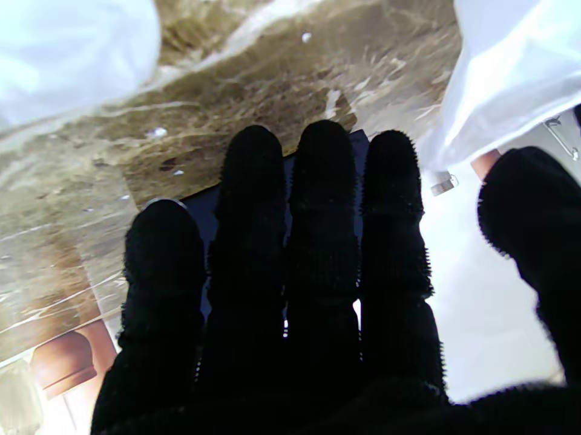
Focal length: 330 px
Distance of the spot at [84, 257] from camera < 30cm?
yes
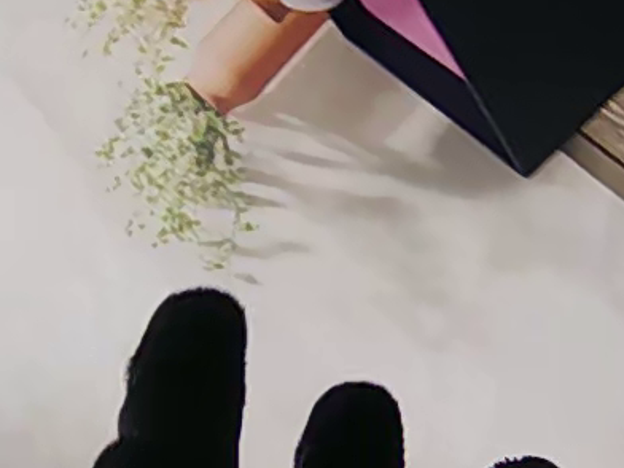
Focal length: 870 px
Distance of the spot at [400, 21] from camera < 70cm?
yes
